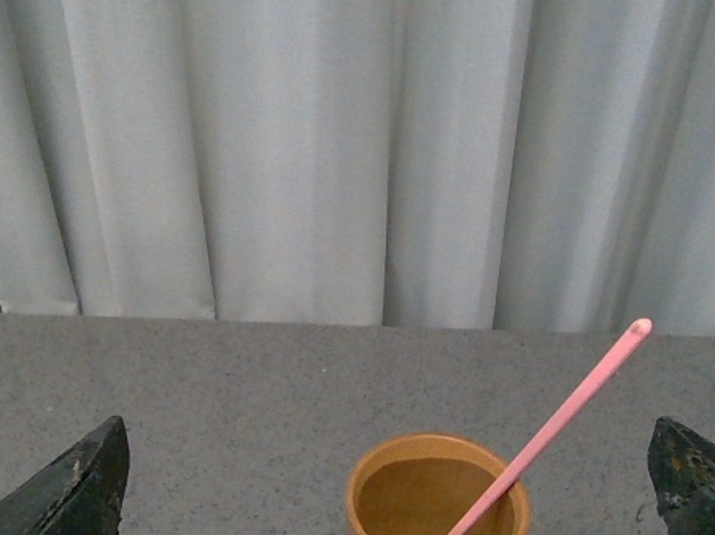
gripper advance needed to reach the chopstick at pixel (x=556, y=419): 13.2 cm.
side shift to align with the chopstick at pixel (x=556, y=419): Right by 9.2 cm.
